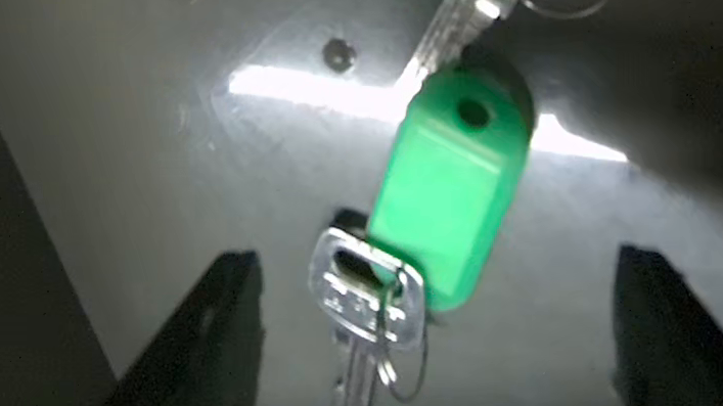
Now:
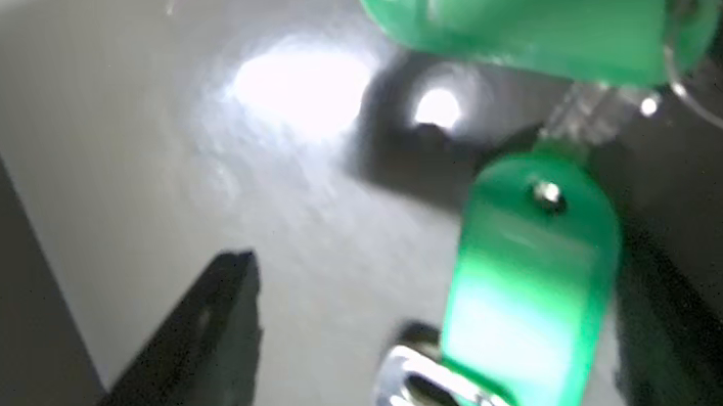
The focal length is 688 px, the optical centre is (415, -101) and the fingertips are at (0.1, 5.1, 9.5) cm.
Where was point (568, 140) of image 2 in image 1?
[441, 44]
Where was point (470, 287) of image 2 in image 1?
[398, 183]
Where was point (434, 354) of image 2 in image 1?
[360, 234]
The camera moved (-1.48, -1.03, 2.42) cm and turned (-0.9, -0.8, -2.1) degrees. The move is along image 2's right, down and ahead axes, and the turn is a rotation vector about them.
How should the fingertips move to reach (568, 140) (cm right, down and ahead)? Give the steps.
Match in image 1: (441, 44)
Lens distortion: small
Without the rotation = (441, 44) rotated by (0.9, 0.8, 2.1) degrees = (445, 34)
Disparity in x = 445 - 568 = -123 px
Pixels from centre = 445 - 415 = 30 px
Depth = (focal length * move right - pixels from centre * move ahead) / disparity = (688 * (-1.48) - 30 * 2.42) / (-123) = (-1018.24 - 72.6) / (-123) = -1090.84 / (-123) = 8.9 cm
Right of the camera: about 2.0 cm
Down from the camera: about 2.9 cm
From the fingertips = (right, down, depth) - fingertips = (2.0, 2.9, 8.9) - (0.1, 5.1, 9.5) = (1.9, -2.2, -0.6) cm
Between the fingers? no
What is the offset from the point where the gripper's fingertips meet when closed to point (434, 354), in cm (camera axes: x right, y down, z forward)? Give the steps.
Match in image 1: (360, 234)
Lens distortion: small
Without the rotation = (360, 234) rotated by (0.9, 0.8, 2.1) degrees = (358, 218)
Disparity in y = 218 - 354 = -136 px
Pixels from centre = 218 - (-101) = 319 px
Depth = (focal length * move down - pixels from centre * move ahead) / disparity = (688 * (-1.03) - 319 * 2.42) / (-136) = (-708.64 - 771.98) / (-136) = -1480.62 / (-136) = 10.9 cm
Right of the camera: about 0.3 cm
Down from the camera: about 6.7 cm
From the fingertips = (right, down, depth) - fingertips = (0.3, 6.7, 10.9) - (0.1, 5.1, 9.5) = (0.2, 1.6, 1.4) cm
Between the fingers? no
